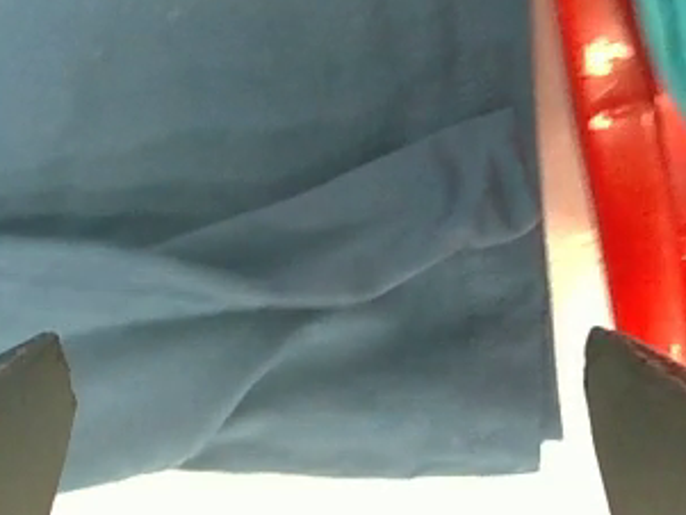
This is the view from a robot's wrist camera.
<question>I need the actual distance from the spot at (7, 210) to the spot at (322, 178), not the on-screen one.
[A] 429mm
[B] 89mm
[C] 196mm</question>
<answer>[B]</answer>
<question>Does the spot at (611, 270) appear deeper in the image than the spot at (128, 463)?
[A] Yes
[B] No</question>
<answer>[B]</answer>
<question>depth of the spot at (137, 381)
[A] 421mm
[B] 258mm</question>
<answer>[B]</answer>
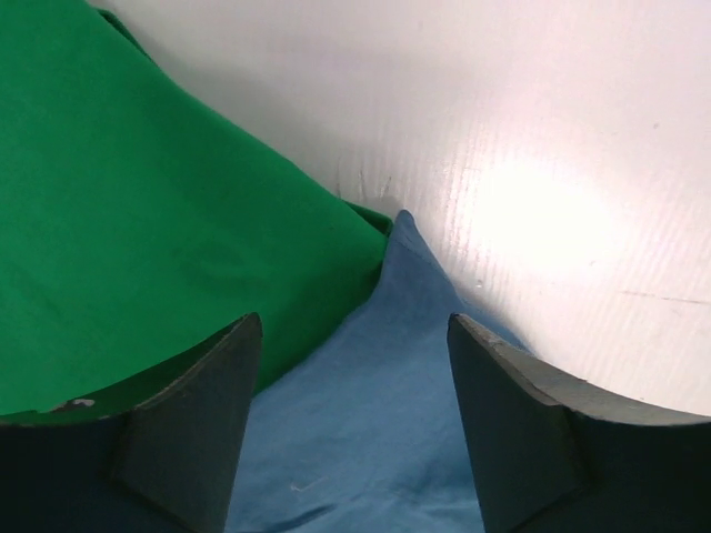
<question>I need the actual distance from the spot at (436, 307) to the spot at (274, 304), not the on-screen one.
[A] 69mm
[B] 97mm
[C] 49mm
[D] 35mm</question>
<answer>[A]</answer>
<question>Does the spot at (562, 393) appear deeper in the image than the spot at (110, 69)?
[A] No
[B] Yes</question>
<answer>[A]</answer>
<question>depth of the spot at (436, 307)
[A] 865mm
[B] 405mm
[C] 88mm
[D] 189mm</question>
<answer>[D]</answer>
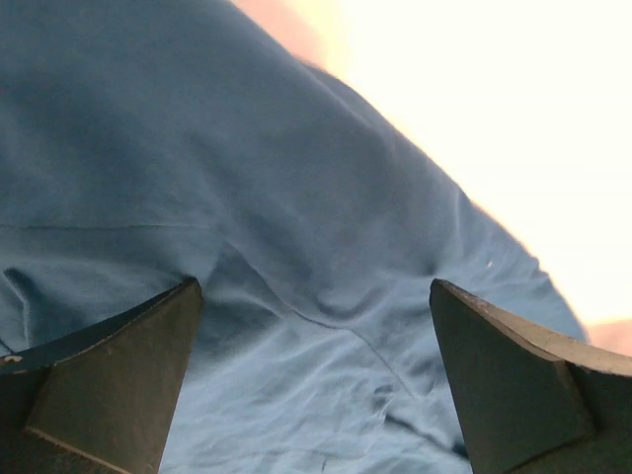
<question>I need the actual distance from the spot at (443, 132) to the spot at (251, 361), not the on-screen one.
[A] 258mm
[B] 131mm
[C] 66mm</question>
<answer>[B]</answer>
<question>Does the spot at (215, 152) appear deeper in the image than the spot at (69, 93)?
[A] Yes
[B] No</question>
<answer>[A]</answer>
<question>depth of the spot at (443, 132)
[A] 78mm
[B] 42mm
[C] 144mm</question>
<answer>[C]</answer>
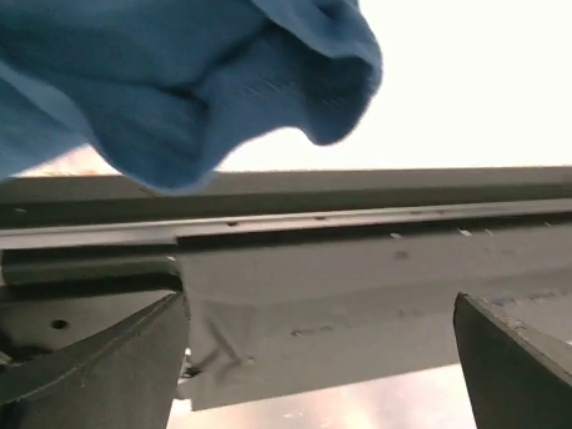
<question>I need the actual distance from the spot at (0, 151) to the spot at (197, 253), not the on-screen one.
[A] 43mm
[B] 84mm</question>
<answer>[B]</answer>
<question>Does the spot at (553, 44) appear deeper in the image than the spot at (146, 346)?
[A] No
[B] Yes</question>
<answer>[B]</answer>
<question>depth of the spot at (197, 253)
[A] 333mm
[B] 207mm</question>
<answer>[B]</answer>
